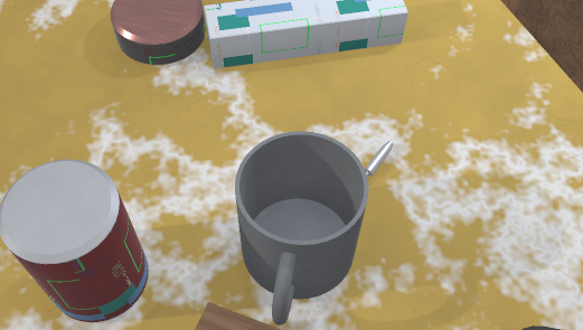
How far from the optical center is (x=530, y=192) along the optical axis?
52.4 centimetres

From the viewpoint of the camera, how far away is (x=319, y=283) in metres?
0.45

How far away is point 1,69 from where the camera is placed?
1.932ft

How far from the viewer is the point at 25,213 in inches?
14.97

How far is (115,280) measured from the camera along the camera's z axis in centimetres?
41.6

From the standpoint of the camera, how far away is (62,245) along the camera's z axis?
369 millimetres

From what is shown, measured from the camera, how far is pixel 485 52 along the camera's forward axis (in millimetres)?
610

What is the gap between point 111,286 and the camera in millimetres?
418

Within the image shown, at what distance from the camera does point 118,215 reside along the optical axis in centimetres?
38.6
